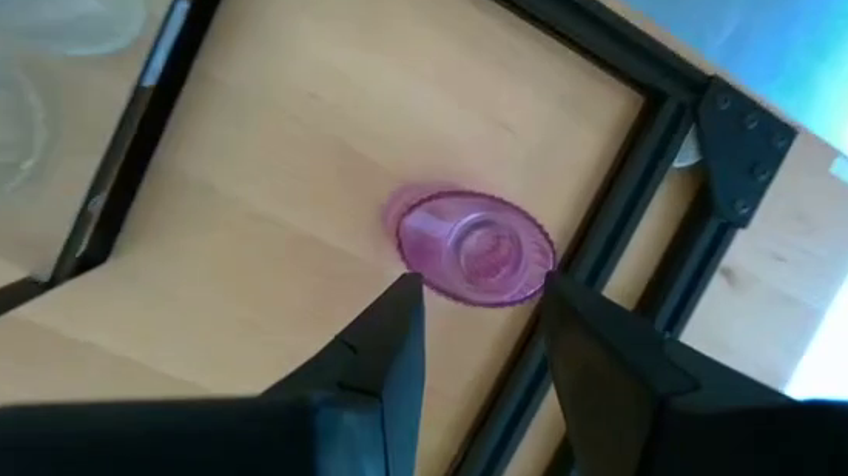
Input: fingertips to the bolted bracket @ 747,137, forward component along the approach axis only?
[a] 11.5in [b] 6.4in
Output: b
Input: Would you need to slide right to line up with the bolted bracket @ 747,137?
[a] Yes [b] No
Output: a
